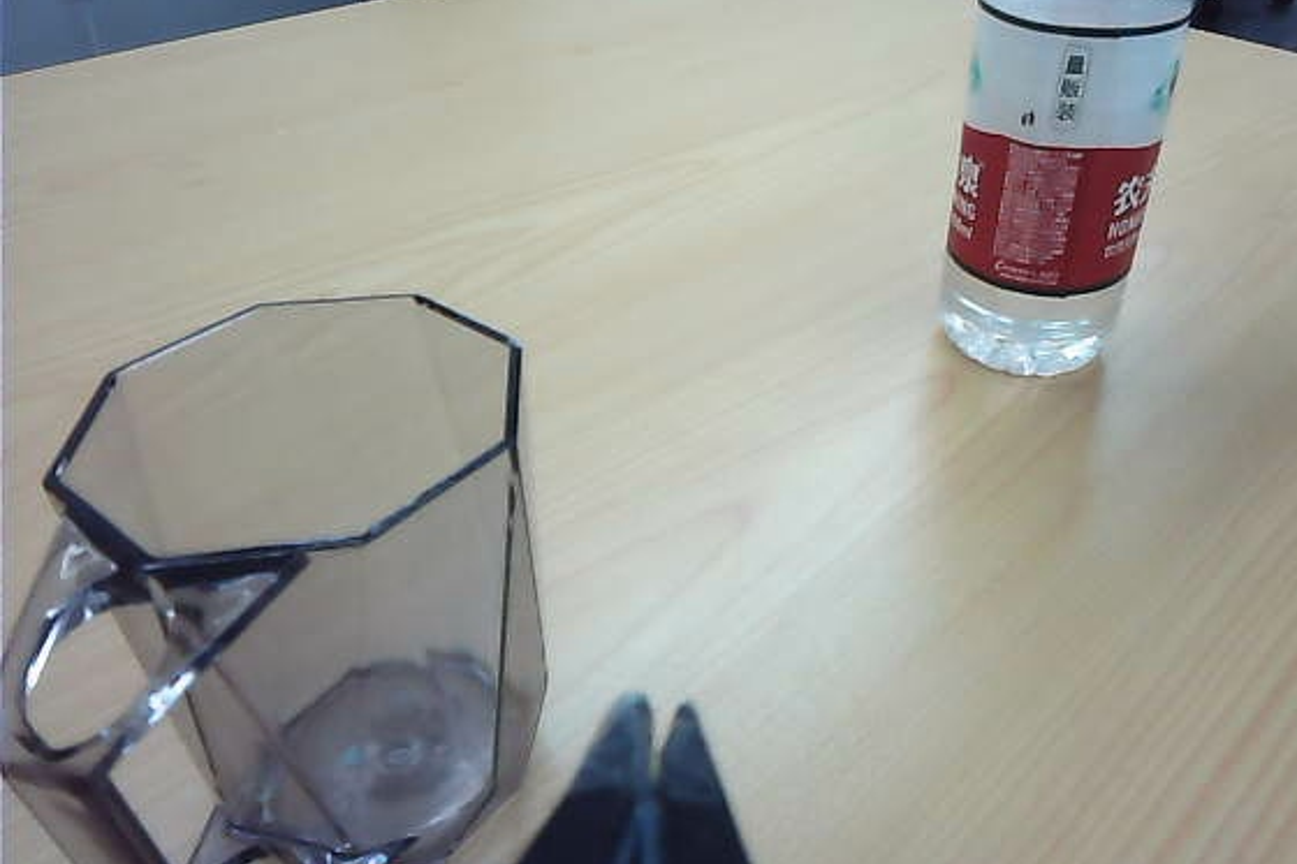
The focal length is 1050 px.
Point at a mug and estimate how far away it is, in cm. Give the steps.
Location: (288, 573)
Endpoints: (31, 584), (536, 584)
Span in pixels = 536 - 31 = 505 px
True span ≈ 8.4 cm
Depth = focal length * true span / span in pixels = 1050 * 8.4 / 505 = 17.5 cm
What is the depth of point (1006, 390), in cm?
37.4
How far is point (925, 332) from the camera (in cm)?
40.6
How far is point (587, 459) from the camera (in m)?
0.340
